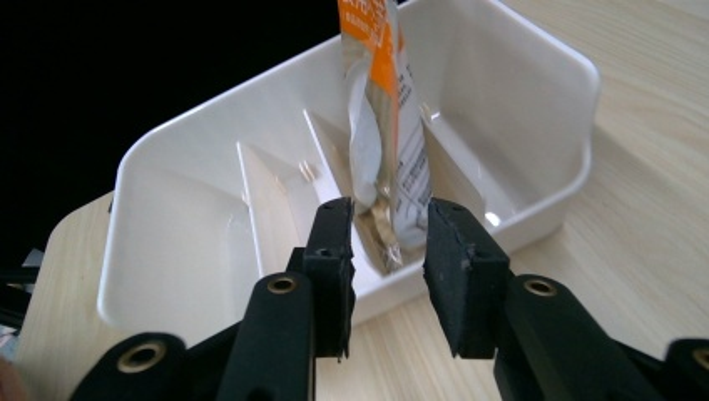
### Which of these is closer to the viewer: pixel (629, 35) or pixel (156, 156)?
That would be pixel (156, 156).

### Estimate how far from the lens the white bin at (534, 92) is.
About 18.8 cm from the camera.

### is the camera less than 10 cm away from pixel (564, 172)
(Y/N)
N

